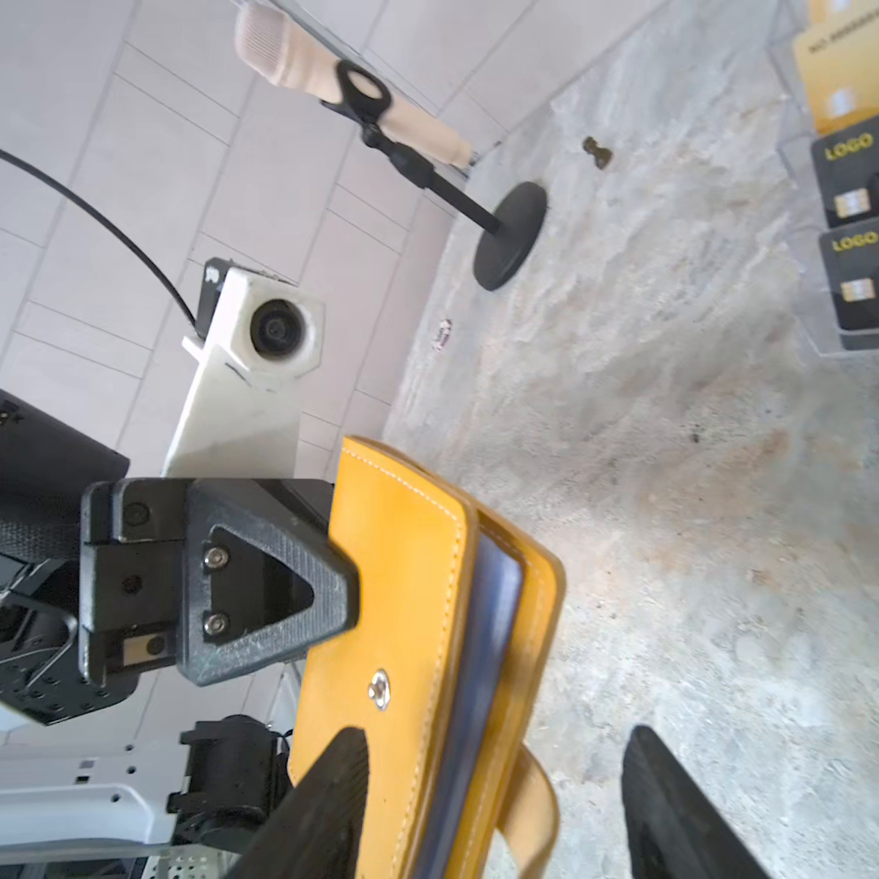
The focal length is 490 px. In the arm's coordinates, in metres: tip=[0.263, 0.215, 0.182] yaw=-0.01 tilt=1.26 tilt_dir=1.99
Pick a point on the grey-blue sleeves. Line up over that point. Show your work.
Grey-blue sleeves: at (496, 609)
Going straight down, the gripper lands at: (864, 784)
Error right in the picture ≈ 0.000 m
Error up in the picture ≈ 0.025 m
Picture right, in the arm's axes = (cos(yaw), sin(yaw)) = (cos(-0.01), sin(-0.01)) = (1.000, -0.010)
Picture up, in the arm's axes = (-sin(yaw), cos(yaw)) = (0.010, 1.000)
Move = error right × picture right + error up × picture up = 0.000 × (1.000, -0.010) + 0.025 × (0.010, 1.000) = (0.000, 0.025) m
Target = tip + move = (0.263, 0.215) + (0.000, 0.025) = (0.263, 0.240) m
Distance to move = √(0.000² + 0.025²) = 0.025 m
Lined up already (within 0.02 m)? 0.025 ≥ 0.02, so no
